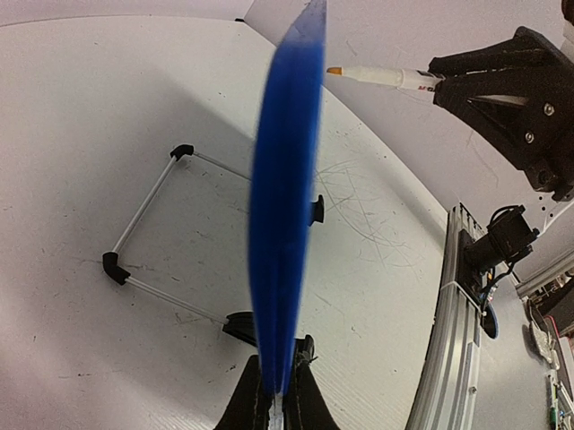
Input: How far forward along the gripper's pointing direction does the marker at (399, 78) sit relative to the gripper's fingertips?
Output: 3 inches
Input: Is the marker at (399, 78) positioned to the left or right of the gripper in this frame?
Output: right
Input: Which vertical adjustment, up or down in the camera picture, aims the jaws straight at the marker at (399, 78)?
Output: up
